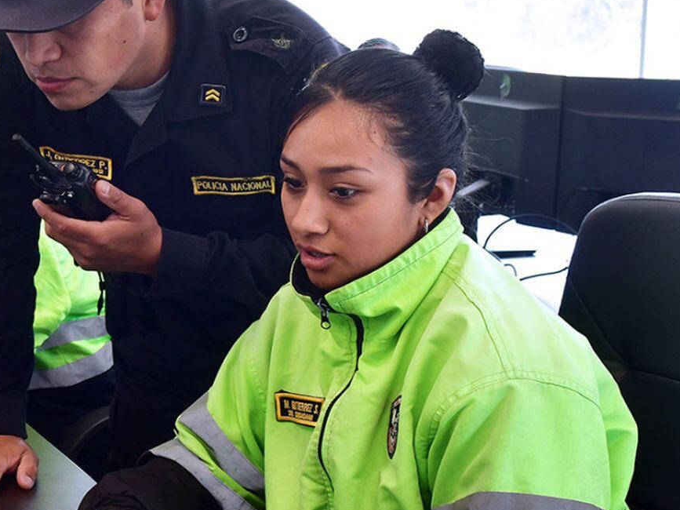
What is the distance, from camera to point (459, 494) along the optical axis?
1051 millimetres

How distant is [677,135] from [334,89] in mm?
1399

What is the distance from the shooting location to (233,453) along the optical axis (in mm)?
1288

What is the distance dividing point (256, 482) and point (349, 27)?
6247mm

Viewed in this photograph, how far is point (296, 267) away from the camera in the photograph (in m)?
1.22

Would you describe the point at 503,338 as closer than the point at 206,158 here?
Yes

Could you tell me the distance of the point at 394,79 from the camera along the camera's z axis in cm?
121

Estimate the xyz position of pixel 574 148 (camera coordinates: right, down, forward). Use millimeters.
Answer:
(506, -230, 2619)

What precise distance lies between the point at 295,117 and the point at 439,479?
432mm

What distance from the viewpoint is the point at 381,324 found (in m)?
1.16

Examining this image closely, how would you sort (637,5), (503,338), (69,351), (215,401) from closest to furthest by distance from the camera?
1. (503,338)
2. (215,401)
3. (69,351)
4. (637,5)

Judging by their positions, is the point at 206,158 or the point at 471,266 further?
the point at 206,158

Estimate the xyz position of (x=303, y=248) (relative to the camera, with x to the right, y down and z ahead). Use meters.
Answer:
(-0.04, -0.01, 1.20)

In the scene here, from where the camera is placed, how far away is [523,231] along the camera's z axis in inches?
130

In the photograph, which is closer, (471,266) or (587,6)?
(471,266)

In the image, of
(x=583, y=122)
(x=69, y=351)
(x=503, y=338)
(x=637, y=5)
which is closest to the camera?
(x=503, y=338)

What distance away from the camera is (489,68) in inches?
115

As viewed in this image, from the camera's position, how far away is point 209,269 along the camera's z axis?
1.45 meters

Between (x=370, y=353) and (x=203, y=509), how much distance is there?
261mm

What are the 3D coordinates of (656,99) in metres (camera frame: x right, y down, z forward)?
(0.65, -0.32, 2.49)

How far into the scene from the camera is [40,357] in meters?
1.97

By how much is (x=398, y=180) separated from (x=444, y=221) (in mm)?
63

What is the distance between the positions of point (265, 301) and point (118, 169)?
0.88ft
